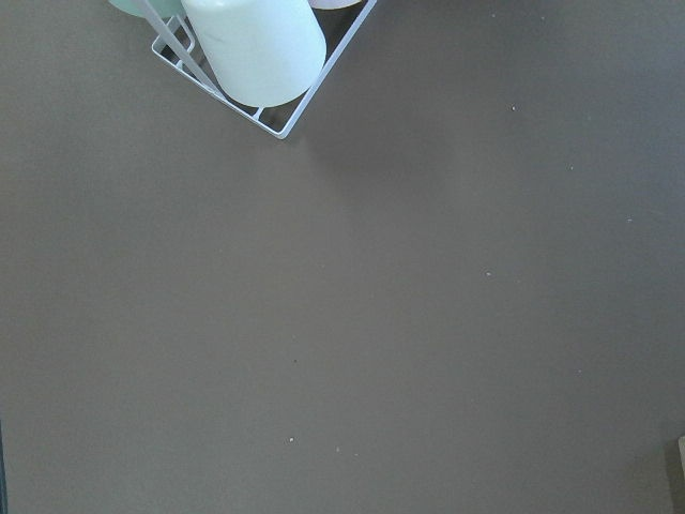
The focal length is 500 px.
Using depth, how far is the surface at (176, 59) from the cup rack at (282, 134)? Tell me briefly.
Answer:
~4.4 in
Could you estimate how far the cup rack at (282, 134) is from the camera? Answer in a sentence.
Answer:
The depth is 15.6 in.
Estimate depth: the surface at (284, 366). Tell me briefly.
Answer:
15.7 in, roughly.
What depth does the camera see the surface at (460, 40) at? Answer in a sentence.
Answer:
The surface at (460, 40) sits about 15.8 in away.
